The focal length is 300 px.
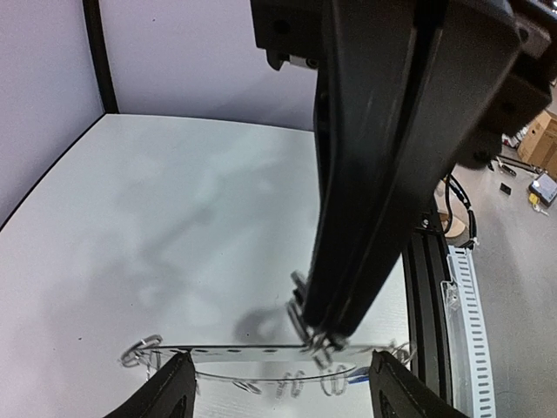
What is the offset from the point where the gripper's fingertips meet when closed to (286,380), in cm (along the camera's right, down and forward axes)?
(1.3, 13.0, 19.7)

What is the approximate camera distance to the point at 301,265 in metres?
0.404

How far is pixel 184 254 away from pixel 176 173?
182mm

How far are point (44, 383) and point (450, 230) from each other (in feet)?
2.140

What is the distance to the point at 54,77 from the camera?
19.73 inches

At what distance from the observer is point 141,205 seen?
0.464 metres

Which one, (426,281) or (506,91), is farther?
(426,281)

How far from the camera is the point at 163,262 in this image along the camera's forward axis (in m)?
0.392

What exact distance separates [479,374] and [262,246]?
1.175ft

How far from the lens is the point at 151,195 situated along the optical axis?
481 millimetres

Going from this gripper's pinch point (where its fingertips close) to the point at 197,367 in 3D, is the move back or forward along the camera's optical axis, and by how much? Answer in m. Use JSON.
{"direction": "forward", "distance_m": 0.205}

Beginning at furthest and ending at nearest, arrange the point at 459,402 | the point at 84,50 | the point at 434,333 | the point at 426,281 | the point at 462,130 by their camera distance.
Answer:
1. the point at 84,50
2. the point at 426,281
3. the point at 434,333
4. the point at 459,402
5. the point at 462,130

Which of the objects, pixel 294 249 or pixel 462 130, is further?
pixel 294 249

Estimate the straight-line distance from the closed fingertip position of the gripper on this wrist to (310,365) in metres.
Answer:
0.252

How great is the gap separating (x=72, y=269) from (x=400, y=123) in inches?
18.18

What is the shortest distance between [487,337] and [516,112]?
39.6 cm

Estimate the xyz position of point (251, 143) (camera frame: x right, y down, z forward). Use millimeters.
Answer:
(-43, -137, 599)

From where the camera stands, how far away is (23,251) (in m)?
0.378

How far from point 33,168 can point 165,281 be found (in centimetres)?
44.1

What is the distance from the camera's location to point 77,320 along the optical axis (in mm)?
317

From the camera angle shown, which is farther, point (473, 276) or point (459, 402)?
point (473, 276)

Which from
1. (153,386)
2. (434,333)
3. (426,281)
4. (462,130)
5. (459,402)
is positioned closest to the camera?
(462,130)

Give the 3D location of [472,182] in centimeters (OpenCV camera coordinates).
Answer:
(44.3, -6.2, 55.9)

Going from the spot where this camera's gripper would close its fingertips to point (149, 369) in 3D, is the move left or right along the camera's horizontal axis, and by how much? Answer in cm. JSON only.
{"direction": "left", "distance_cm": 14.3}

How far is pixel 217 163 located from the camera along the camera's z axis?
21.56 inches

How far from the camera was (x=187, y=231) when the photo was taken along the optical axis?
434 mm

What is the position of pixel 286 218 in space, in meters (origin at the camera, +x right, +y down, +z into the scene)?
(0.022, 0.012, 0.462)
